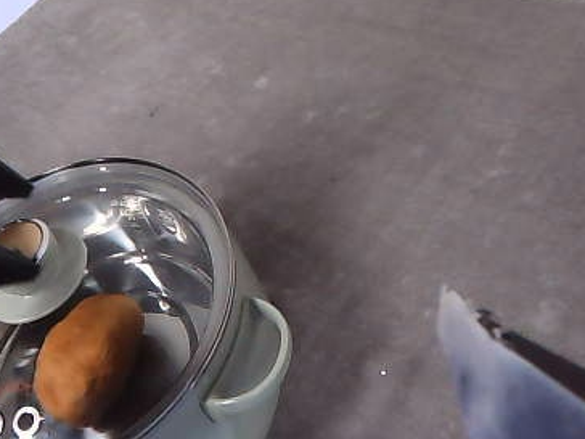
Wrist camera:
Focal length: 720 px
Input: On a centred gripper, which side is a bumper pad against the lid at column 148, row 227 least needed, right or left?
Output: Right.
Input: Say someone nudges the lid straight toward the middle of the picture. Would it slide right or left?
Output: Right.
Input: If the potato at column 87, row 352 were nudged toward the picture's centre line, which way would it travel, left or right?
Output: Right.
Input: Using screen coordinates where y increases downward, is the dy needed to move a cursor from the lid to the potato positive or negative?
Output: Positive.
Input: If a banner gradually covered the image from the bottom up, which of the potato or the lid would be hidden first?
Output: The potato.
